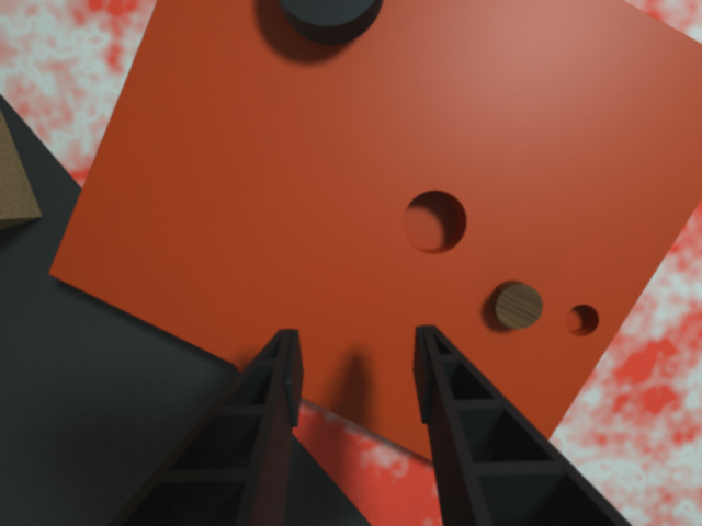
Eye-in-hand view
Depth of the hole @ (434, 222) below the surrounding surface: 0.014 m
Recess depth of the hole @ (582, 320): 0.007 m
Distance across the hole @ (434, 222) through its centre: 0.023 m
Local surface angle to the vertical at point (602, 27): 90°
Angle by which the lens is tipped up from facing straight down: 9°
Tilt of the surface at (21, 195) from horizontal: 90°
